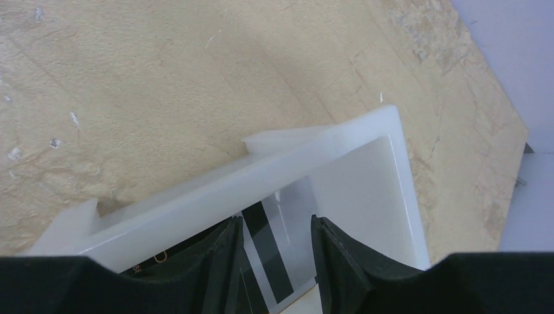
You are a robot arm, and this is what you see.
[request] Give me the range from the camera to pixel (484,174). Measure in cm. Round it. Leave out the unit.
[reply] 34
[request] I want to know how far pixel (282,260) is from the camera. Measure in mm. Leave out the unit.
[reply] 181
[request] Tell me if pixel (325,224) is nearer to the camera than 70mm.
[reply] No.
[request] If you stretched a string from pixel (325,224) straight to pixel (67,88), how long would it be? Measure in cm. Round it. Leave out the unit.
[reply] 13
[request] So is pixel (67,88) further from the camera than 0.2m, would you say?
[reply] No.
